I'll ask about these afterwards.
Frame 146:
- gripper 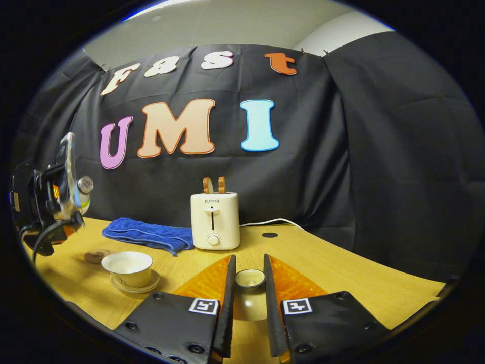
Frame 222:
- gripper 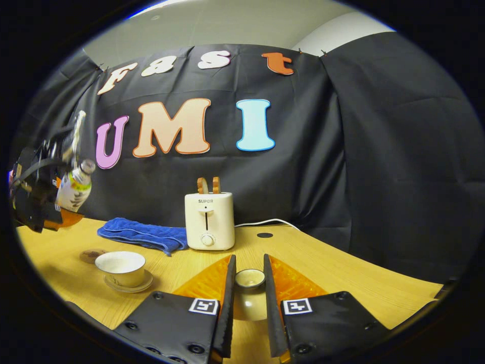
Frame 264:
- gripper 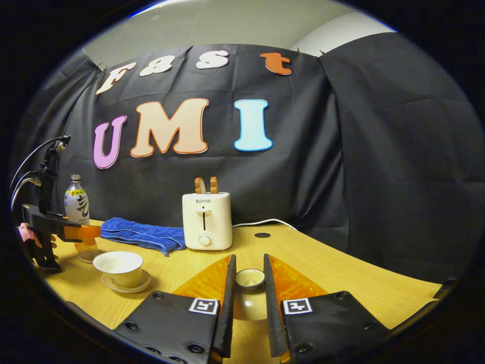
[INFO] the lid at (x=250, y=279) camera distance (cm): 11.1
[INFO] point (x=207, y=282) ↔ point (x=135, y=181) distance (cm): 79.3
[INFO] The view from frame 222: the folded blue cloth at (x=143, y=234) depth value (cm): 40.7
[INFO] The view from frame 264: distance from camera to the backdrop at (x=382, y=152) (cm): 45.3
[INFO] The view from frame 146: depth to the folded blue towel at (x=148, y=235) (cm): 40.8
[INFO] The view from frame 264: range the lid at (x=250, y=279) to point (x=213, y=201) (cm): 30.6
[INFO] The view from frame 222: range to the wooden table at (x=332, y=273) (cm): 22.9
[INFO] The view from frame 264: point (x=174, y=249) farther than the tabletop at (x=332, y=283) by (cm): 20.2
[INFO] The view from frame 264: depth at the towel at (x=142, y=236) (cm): 39.3
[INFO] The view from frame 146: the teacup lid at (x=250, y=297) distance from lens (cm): 9.1
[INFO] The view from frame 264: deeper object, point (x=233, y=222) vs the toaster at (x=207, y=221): point (x=233, y=222)
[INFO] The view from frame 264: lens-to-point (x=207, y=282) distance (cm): 9.0
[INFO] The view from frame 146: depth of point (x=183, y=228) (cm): 52.5
